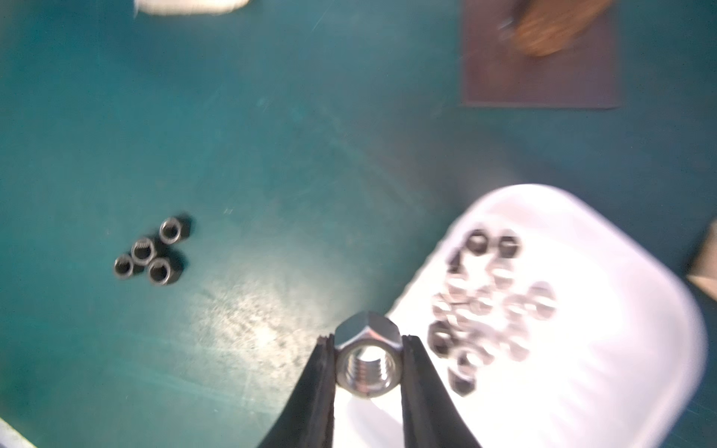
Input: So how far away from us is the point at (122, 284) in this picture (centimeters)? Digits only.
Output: 24.4
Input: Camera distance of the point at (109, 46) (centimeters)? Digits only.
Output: 26.7
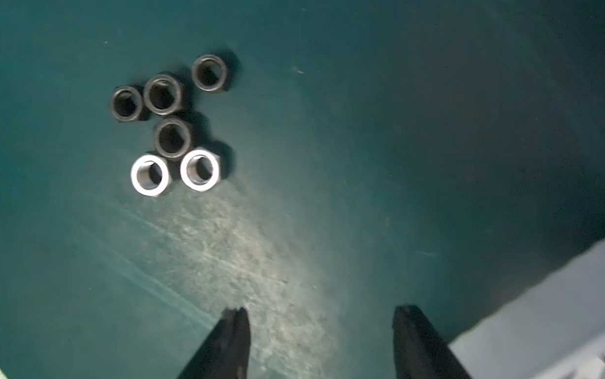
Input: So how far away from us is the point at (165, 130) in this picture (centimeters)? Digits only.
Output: 19.7
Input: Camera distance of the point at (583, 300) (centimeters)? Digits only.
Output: 15.7
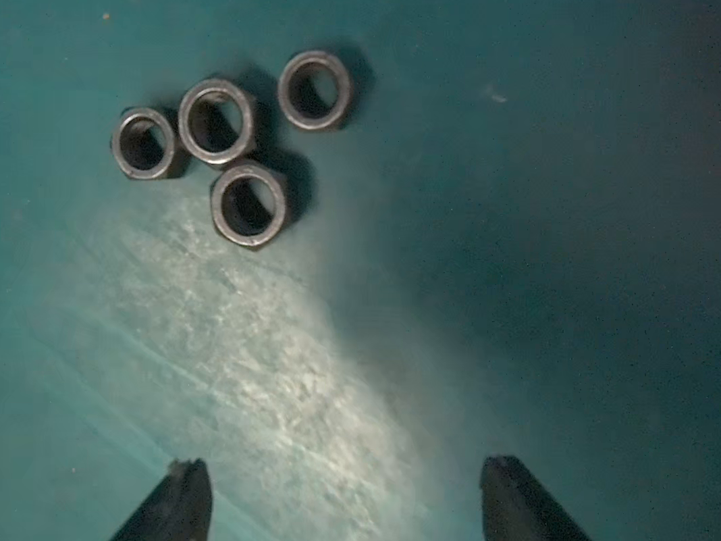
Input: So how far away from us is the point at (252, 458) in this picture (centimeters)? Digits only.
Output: 15.4
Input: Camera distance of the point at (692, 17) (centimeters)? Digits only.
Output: 12.7
